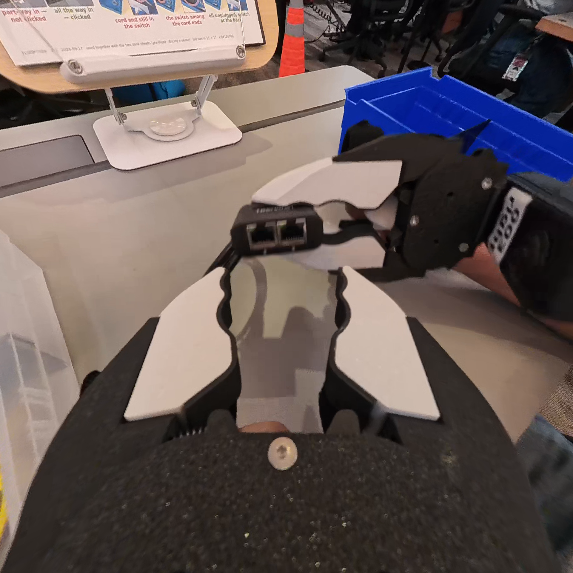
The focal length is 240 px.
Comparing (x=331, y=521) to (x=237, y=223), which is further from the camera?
(x=237, y=223)

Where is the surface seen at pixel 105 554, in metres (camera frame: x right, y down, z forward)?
(-0.028, 0.042, 0.037)

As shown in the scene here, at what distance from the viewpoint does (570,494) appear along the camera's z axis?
26.7 centimetres

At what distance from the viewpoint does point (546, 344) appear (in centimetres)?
28.1

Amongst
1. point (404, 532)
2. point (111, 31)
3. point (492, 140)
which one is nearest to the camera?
point (404, 532)

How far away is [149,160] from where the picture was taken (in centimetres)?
38.6

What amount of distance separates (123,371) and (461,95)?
0.59m

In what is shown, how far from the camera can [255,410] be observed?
0.733 ft

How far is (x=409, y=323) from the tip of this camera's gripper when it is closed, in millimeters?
76

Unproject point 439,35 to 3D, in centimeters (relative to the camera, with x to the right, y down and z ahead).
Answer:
(169.6, -279.4, 267.2)

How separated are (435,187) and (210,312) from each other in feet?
0.47

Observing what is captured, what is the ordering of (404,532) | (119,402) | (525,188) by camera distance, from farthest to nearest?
(525,188) > (119,402) > (404,532)

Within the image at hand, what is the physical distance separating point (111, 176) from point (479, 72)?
2.13 meters

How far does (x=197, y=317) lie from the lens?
89 millimetres

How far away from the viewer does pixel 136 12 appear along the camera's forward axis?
26.7 cm

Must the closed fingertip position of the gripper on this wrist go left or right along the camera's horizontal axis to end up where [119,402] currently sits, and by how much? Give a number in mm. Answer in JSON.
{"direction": "left", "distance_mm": 42}

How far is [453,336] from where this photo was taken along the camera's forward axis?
277mm

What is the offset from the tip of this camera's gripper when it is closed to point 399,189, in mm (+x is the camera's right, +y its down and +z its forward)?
(72, -51, 7)

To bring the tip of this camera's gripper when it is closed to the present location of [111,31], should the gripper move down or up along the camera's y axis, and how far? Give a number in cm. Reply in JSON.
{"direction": "up", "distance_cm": 26.9}

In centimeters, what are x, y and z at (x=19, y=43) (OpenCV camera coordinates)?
(-26.2, -23.9, 23.6)

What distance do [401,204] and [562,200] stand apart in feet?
0.24

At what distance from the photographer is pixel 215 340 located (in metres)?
0.08

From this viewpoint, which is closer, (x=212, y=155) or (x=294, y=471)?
(x=294, y=471)

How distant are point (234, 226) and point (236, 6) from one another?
369 mm

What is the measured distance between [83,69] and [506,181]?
0.40 metres

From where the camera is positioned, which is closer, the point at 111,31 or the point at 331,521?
the point at 331,521

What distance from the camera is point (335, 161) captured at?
140mm
